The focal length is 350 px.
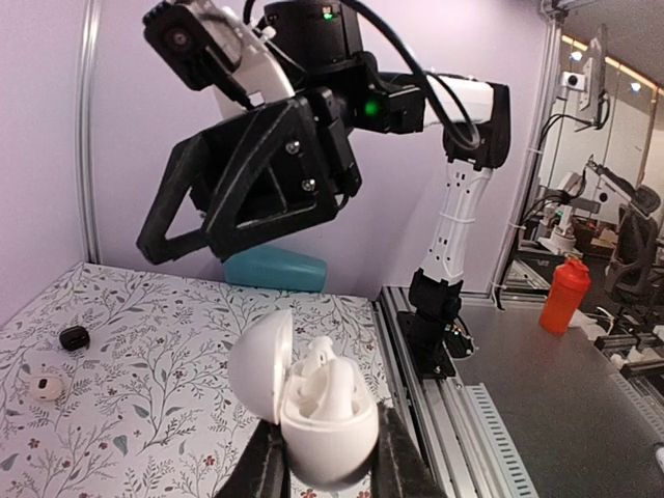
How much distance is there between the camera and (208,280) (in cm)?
74.6

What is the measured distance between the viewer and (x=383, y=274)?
32.25 inches

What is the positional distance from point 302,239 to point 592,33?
79.7 centimetres

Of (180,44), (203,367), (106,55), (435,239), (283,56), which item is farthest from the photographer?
(106,55)

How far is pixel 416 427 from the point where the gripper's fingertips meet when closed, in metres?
0.430

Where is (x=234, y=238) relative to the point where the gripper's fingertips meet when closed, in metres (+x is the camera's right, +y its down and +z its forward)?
(-0.039, -0.054, 0.048)

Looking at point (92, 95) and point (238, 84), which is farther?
point (92, 95)

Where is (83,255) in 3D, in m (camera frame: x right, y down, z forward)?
(-0.613, 0.028, 0.740)

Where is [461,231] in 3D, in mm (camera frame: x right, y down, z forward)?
(202, -19, 514)

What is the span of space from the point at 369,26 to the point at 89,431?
0.819 metres

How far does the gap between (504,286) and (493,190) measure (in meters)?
0.246

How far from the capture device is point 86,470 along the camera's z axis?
28.4 cm

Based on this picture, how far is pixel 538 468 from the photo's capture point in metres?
0.357

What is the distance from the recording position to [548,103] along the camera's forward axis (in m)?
0.648

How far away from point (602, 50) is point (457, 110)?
0.467 m

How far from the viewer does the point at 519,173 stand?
72.7 cm

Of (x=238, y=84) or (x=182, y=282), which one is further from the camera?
(x=182, y=282)

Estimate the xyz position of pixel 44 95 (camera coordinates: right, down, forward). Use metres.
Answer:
(-0.566, -0.295, 0.502)

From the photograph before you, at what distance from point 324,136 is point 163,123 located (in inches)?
24.83

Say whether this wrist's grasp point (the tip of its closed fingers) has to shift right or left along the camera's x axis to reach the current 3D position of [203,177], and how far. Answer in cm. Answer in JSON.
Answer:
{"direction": "left", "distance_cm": 7.1}

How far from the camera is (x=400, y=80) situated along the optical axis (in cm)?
27.4

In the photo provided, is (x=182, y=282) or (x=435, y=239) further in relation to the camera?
(x=182, y=282)

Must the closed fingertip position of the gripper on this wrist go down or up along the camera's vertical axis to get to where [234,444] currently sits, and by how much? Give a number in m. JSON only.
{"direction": "down", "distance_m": 0.194}

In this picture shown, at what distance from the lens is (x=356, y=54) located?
9.61 inches

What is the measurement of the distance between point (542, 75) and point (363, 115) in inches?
25.32

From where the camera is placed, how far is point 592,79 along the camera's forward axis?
542 mm

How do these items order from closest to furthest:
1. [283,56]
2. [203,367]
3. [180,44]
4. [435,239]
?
[180,44] → [283,56] → [203,367] → [435,239]
